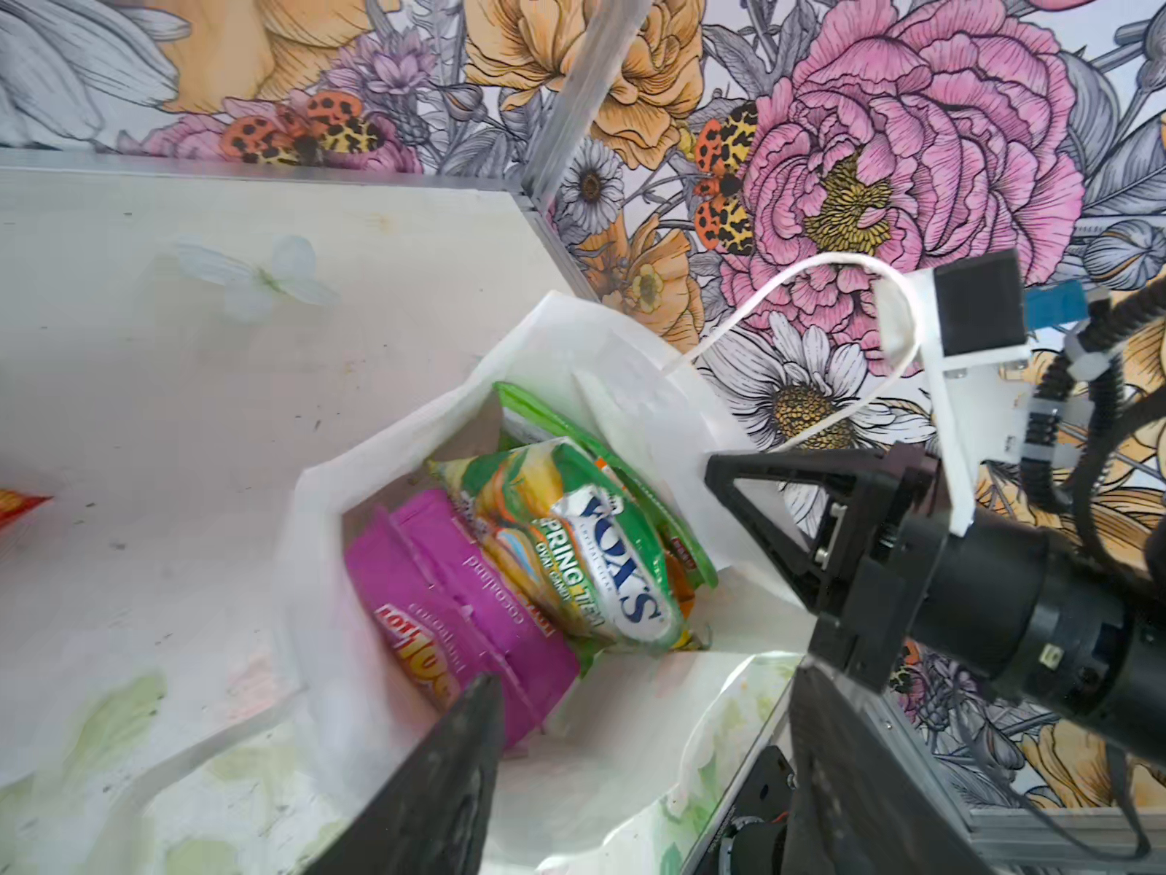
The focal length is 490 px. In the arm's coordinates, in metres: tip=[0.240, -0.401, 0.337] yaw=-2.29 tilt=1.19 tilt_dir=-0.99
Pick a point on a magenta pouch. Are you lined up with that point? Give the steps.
Magenta pouch: pixel (461, 627)
Where the gripper would land if lowered straight down: (370, 783)
Error right in the image: about 0.003 m
Error up in the image: about 0.057 m
Image right, in the arm's axes = (cos(yaw), sin(yaw)) = (cos(-2.29), sin(-2.29)) = (-0.659, -0.752)
Image up, in the arm's axes = (-sin(yaw), cos(yaw)) = (0.752, -0.659)
Move = error right * image right + error up * image up = 0.003 * (-0.659, -0.752) + 0.057 * (0.752, -0.659) = (0.041, -0.040) m
Goal = tip + move = (0.240, -0.401) + (0.041, -0.040) = (0.281, -0.441) m
Distance to move = sqrt(0.041^2 + (-0.040)^2) = 0.057 m
Lined up (within 0.02 m)? 0.057 >= 0.02, so no
